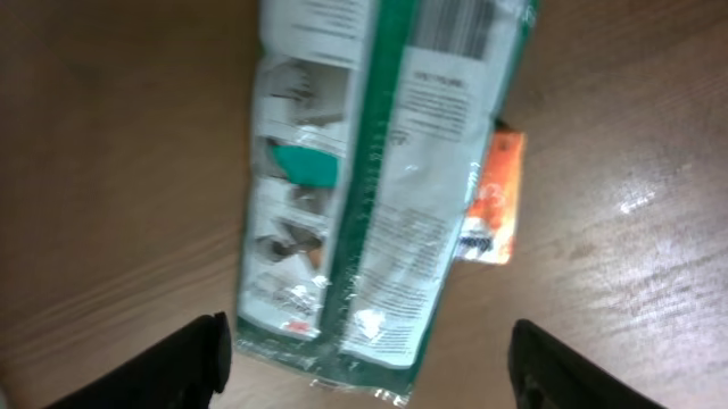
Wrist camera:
**Question:** how far to strafe and how far to raise or lower to aim at the green packet
A rough figure will do.
**Answer:** Right: 0 inches and up: 2 inches.

**Question:** How far must I push the gripper forward so the fingertips line up with the green packet? A rough figure will do.
**Answer:** 5 inches.

